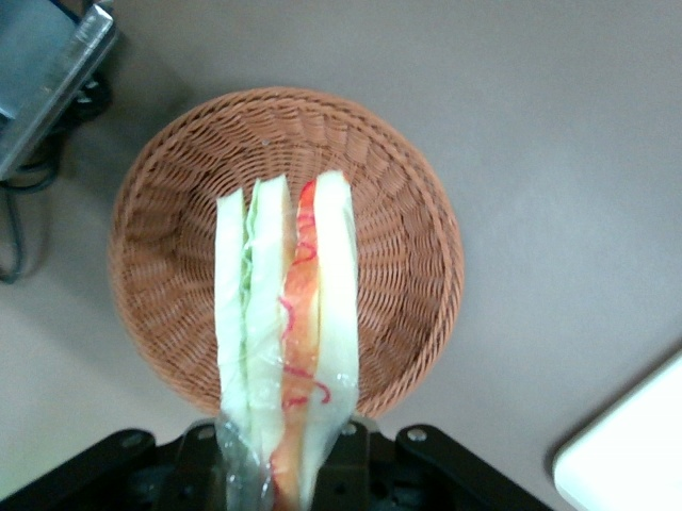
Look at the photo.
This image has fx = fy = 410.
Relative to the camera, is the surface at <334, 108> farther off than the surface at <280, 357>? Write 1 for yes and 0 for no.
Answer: 1
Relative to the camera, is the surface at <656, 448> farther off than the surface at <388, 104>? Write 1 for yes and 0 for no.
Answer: 1
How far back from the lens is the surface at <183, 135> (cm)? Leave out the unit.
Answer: 31.7
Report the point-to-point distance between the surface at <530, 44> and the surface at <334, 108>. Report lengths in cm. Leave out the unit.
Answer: 17.4
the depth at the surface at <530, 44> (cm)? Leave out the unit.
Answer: 33.3
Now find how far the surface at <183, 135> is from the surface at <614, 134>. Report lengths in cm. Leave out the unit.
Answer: 35.2
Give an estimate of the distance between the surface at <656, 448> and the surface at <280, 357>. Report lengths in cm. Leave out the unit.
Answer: 46.4
